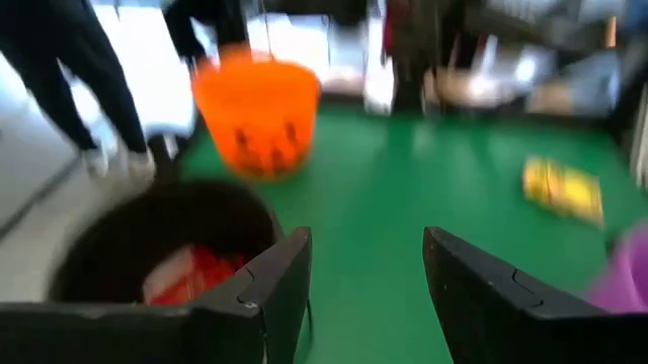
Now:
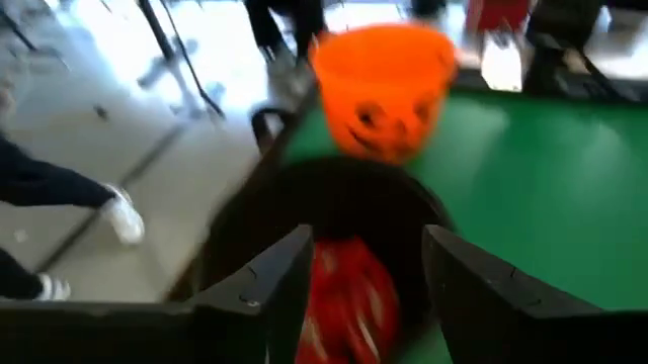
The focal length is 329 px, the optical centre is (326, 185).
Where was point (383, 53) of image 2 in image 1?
[267, 80]
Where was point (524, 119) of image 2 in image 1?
[394, 138]
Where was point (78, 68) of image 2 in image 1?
out of view
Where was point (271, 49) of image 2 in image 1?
[195, 59]
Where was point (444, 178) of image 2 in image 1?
[321, 191]
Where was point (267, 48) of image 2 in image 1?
[192, 57]
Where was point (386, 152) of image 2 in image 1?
[265, 170]
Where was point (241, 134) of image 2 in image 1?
hidden
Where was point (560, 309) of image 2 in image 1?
on the gripper
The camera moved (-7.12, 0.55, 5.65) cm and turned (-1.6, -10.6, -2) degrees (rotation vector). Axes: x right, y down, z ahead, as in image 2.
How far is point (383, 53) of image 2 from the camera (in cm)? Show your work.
Same point in image 1: (267, 80)
Lens distortion: small
Corrected for the turn = (267, 80) rotated by (1.6, 10.6, 2) degrees = (332, 70)
Shift in x = 332 - 383 = -51 px
Pixels from centre = 332 - 326 = 6 px
Depth = (focal length * move right - pixels from centre * move ahead) / shift = (329 * (-7.12) - 6 * 5.65) / (-51) = (-2342.48 - 33.9) / (-51) = -2376.38 / (-51) = 46.6 cm
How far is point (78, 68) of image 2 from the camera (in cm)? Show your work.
Same point in image 1: out of view, so can't triangulate
Depth by eye: about 285.2 cm
